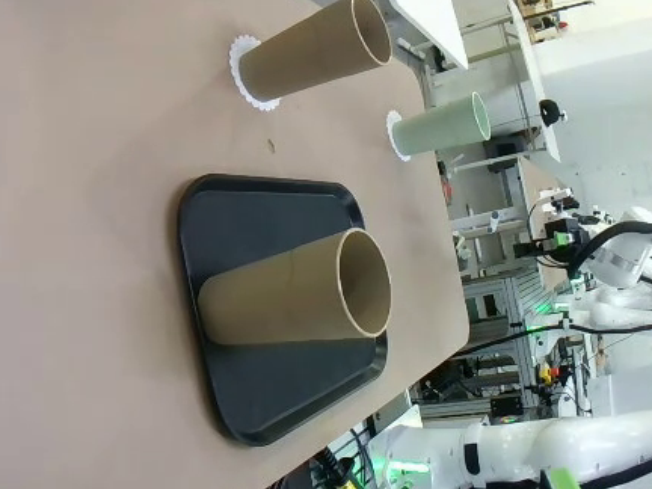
Prompt: Determine the length of the tan cup. Measure in cm. Round it.
Response: 17cm

Prompt: Width of the tan cup please. Measure in cm. Round it.
Response: 8cm

